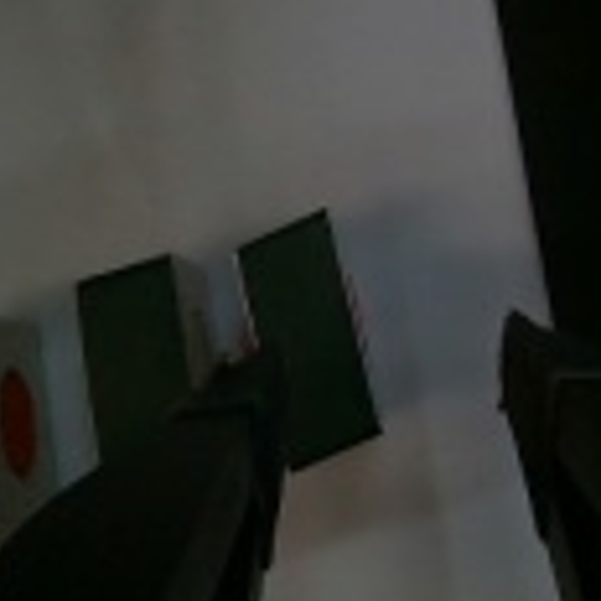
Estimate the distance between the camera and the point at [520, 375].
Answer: About 0.130 m.
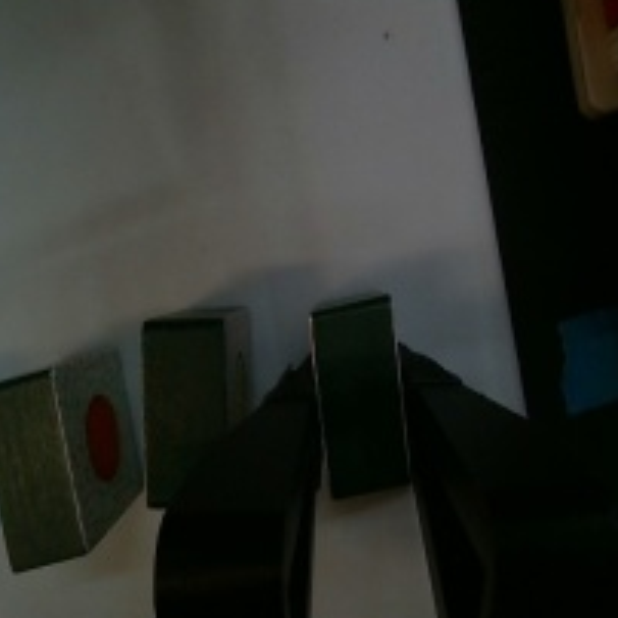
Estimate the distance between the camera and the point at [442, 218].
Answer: About 0.152 m.
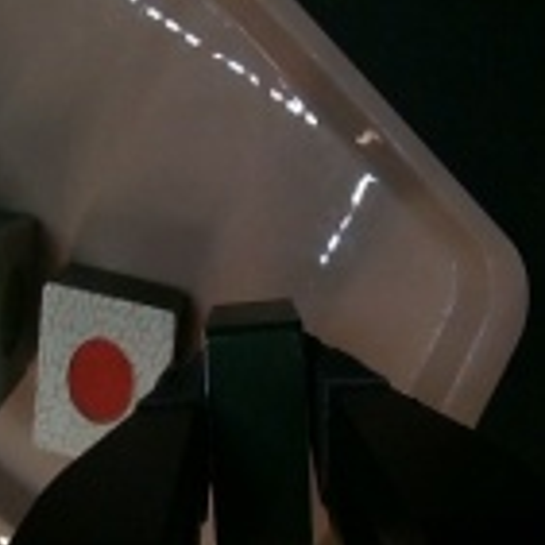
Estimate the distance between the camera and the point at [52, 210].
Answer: About 0.175 m.
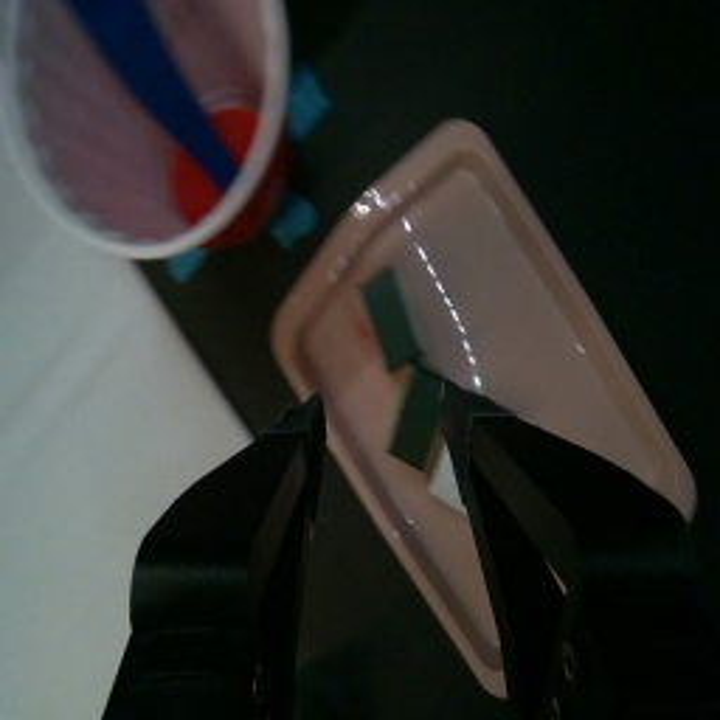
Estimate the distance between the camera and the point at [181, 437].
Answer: About 0.260 m.
